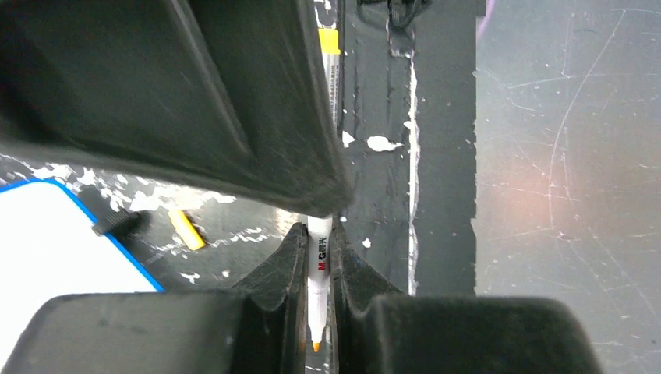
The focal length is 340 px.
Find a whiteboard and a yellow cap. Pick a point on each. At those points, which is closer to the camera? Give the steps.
Whiteboard: at (61, 261), depth: about 26.8 cm
Yellow cap: at (185, 229), depth: about 31.0 cm
Compare the depths: 26.8 < 31.0
Closer to the camera: whiteboard
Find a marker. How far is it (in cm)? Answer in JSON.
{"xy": [315, 226], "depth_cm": 12.6}
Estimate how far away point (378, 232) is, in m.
0.301
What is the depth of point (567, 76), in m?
0.289
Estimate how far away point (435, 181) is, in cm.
29.6
